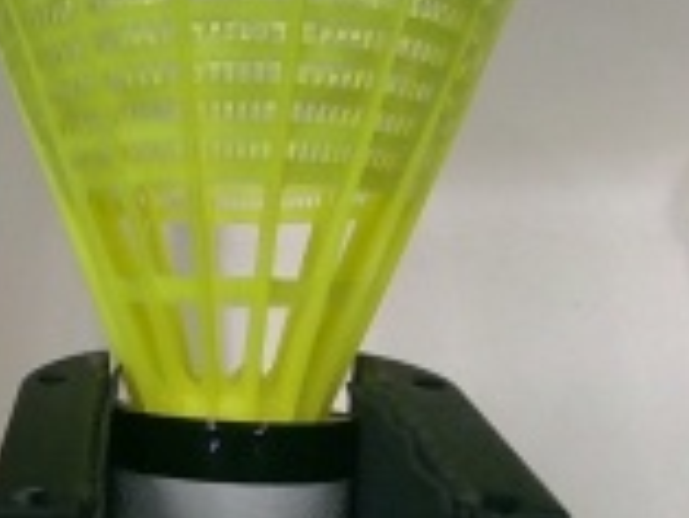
- Which sits closer to the camera, the yellow plastic-skirted shuttlecock at (239, 120) or the spot at (664, 283), in this frame?
- The yellow plastic-skirted shuttlecock at (239, 120) is nearer.
- Of the two, the spot at (476, 234) and the spot at (449, 46), which one is farther back?
- The spot at (476, 234).
- How far into the scene is the spot at (252, 98), counting from the camera, in inches?
- Somewhere near 3.1 inches.
